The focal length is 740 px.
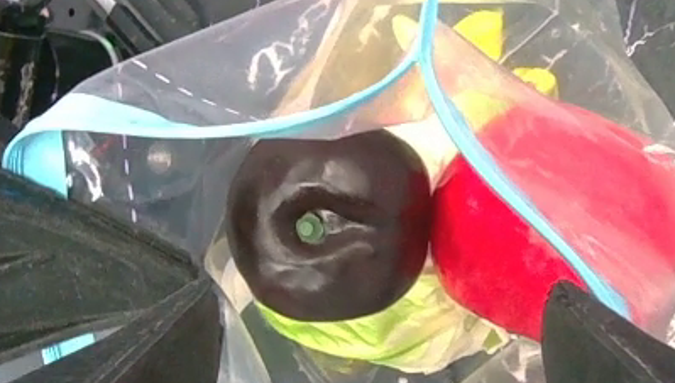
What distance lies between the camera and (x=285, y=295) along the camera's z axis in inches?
7.58

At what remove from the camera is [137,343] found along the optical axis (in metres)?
0.11

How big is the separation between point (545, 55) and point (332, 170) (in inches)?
8.14

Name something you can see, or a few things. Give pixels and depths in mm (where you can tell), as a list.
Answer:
- dark purple fruit (330,222): 187 mm
- red apple (559,217)

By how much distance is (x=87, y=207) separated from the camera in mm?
170

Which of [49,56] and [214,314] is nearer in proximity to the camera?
[214,314]

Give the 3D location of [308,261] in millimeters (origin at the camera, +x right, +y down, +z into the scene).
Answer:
(-7, 18, 188)

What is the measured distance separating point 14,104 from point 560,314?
36.3 cm

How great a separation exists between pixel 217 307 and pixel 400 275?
2.62 inches

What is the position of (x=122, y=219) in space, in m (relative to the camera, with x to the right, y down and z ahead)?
(-0.050, 0.007, 0.175)

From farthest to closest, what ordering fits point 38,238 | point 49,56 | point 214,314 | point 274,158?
point 49,56 → point 274,158 → point 38,238 → point 214,314

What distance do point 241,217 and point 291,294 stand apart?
0.078 feet

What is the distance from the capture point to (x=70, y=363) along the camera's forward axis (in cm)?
10.0

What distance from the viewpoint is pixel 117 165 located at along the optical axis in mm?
171

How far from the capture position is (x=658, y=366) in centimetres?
9.4

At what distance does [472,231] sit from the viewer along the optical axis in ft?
0.63

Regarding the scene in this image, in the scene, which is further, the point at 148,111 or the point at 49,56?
the point at 49,56

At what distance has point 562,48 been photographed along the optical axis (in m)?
0.35
